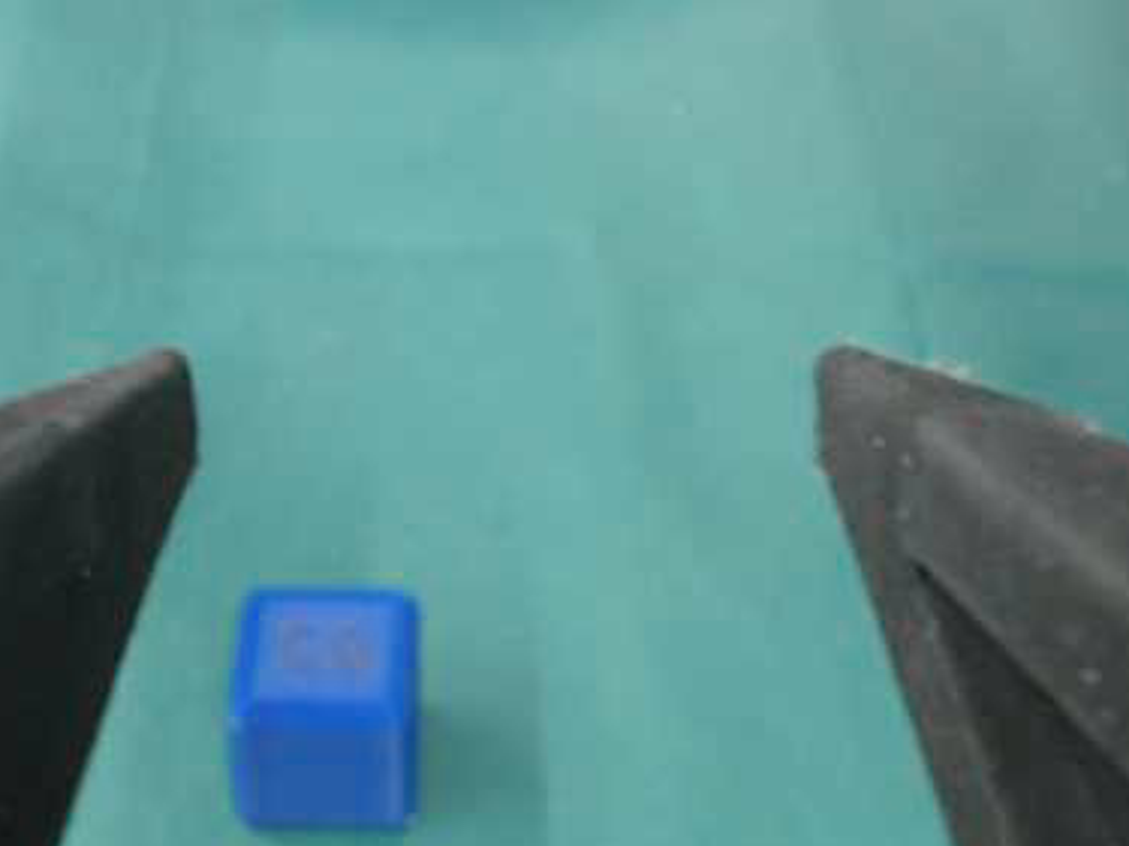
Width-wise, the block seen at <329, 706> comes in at 1.5 inches.
